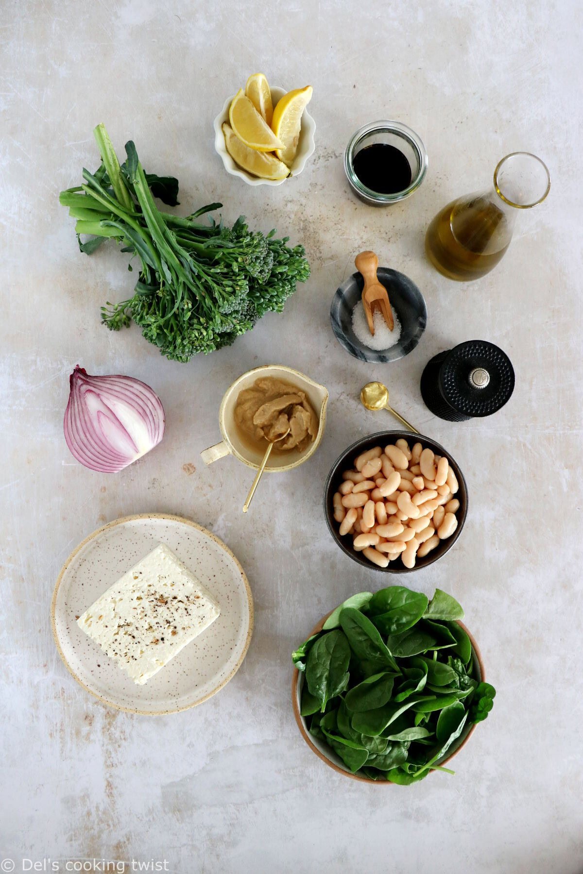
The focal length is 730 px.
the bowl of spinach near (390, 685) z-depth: 57.5 centimeters
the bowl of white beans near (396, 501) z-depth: 61.8 centimeters
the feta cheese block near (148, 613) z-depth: 65.9 centimeters
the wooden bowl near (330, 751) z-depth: 61.8 centimeters
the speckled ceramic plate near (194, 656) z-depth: 68.2 centimeters
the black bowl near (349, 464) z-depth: 64.9 centimeters
